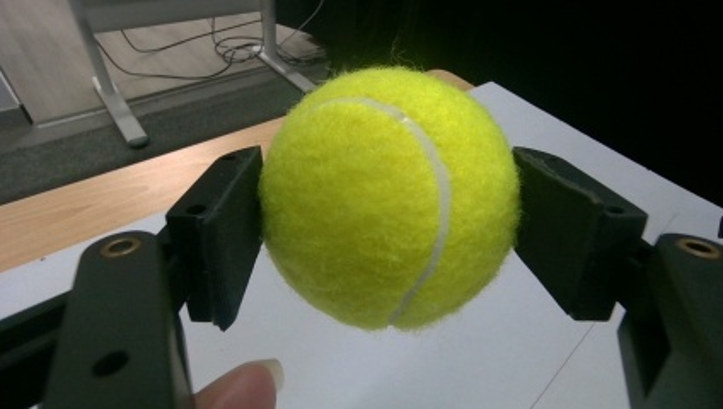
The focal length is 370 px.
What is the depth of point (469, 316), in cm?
28.9
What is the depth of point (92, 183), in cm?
36.4
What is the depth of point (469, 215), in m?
0.084
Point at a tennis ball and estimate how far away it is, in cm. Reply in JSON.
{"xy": [389, 186], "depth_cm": 8.1}
